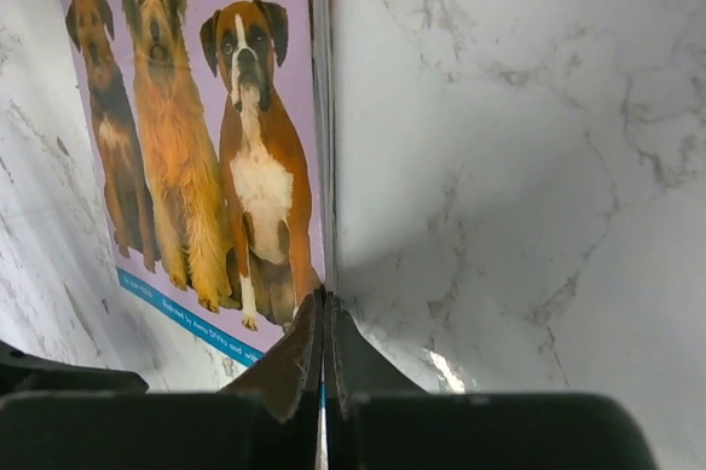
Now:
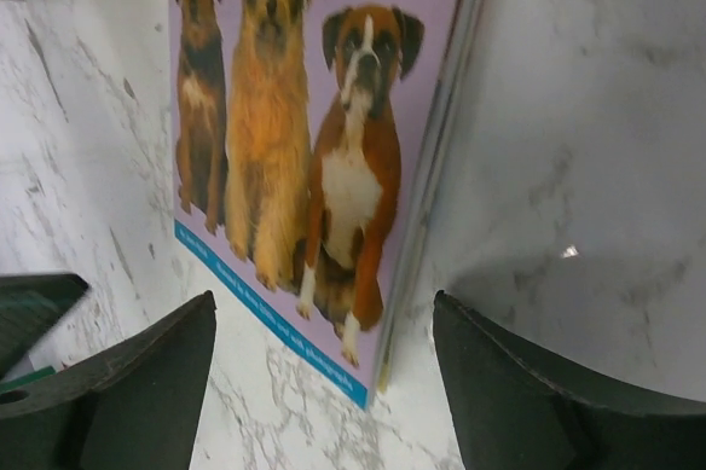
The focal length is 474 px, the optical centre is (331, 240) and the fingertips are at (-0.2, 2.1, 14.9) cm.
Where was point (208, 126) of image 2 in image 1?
[127, 164]
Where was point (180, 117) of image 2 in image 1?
[102, 162]
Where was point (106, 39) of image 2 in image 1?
[36, 100]
